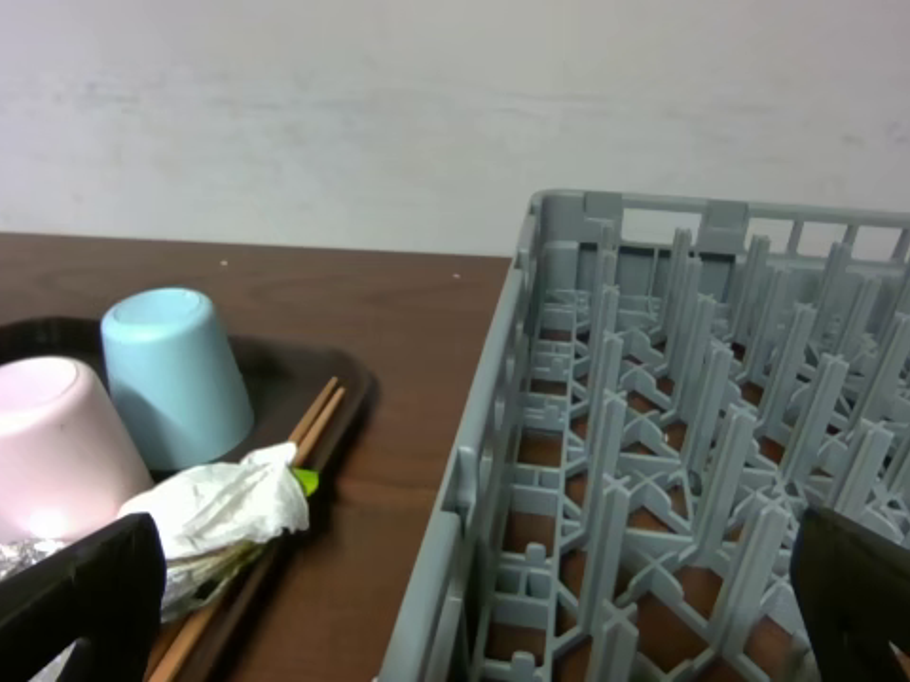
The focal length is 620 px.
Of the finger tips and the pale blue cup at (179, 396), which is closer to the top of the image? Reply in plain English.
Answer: The pale blue cup at (179, 396) is closer to the top edge than the finger tips.
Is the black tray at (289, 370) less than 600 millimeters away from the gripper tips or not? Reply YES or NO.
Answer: YES
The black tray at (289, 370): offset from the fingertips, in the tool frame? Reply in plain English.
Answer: Go 135 millimeters left, 127 millimeters down and 307 millimeters forward.
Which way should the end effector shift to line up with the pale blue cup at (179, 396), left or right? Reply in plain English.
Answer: The pale blue cup at (179, 396)? left.
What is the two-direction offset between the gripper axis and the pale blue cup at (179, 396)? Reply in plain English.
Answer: Go 160 millimeters left and 91 millimeters down.
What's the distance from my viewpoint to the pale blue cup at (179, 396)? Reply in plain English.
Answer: 324 millimeters from the camera.
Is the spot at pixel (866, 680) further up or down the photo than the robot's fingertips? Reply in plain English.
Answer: In the photo, the spot at pixel (866, 680) appears further down.
